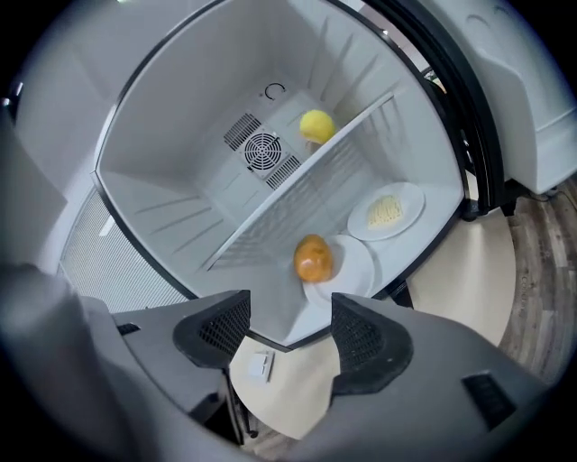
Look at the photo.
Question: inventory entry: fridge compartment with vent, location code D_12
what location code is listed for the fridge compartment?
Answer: location code D_12

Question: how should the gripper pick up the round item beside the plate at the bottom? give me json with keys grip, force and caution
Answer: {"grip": "close the fingers around its sides", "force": "gentle", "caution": "avoid knocking the plate next to it"}

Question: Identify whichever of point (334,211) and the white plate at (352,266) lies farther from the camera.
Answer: Point (334,211).

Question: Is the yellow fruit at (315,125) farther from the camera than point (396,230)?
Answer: Nope.

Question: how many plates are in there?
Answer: there are two plates.

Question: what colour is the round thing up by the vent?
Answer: it's yellow.

